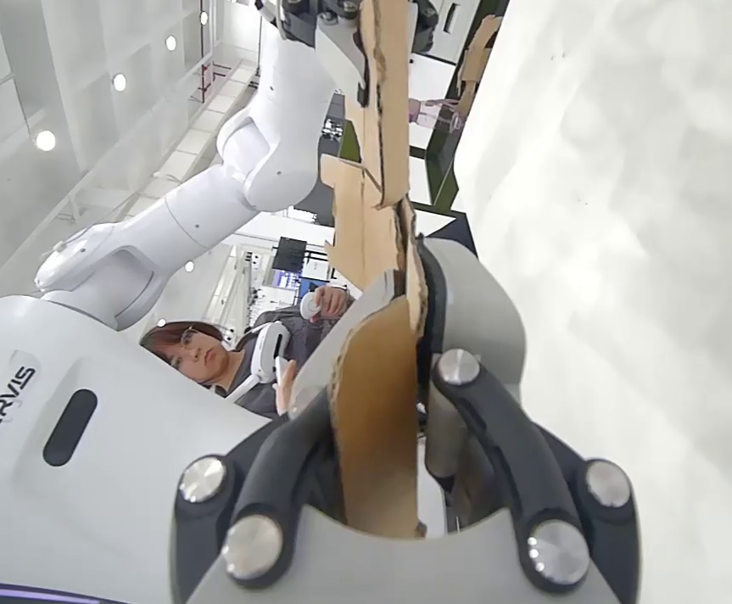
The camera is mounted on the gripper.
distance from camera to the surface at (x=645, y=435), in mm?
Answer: ~230 mm.
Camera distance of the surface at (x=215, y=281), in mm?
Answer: ~6011 mm.
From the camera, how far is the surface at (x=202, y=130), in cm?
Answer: ~633.4 cm.
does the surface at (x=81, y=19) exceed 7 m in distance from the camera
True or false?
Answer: False.
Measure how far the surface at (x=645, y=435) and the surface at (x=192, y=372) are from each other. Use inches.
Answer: ~42.0 in.
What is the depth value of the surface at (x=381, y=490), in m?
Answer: ~0.089 m.
